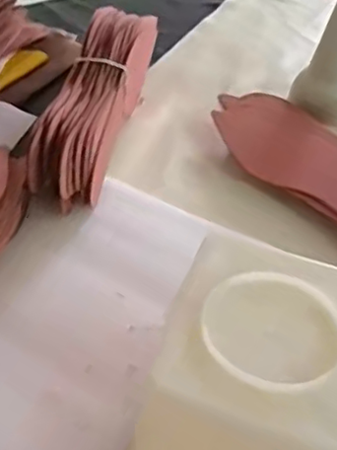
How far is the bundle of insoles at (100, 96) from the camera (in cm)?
57.9
